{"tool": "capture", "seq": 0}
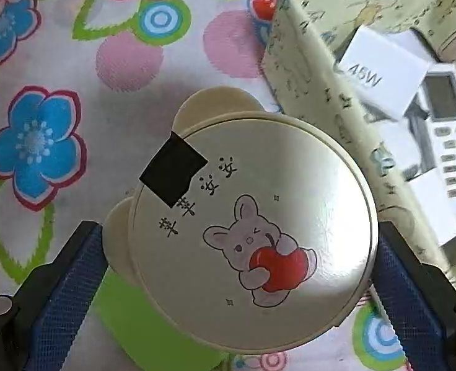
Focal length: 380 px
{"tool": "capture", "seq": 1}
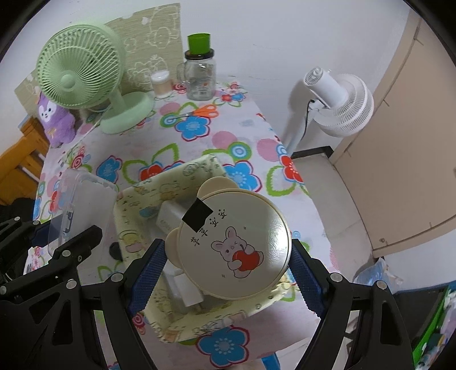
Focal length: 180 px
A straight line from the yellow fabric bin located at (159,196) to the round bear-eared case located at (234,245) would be 171mm long.
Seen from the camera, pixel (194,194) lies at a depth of 281mm.
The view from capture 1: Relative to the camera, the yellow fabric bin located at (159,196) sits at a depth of 240mm.
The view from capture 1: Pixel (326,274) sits 73mm from the camera.
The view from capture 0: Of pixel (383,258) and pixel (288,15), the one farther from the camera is pixel (288,15).
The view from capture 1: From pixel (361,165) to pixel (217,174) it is 1212mm.
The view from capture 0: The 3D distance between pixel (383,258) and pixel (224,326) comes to 50mm.
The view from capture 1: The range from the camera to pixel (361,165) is 953mm.
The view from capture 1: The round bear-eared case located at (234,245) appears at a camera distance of 105mm.
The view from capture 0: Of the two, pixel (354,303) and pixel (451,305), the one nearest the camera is pixel (451,305).
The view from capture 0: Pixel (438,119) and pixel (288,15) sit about 136mm from each other.
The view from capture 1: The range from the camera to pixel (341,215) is 1077mm.
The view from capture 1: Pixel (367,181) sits 941mm from the camera.
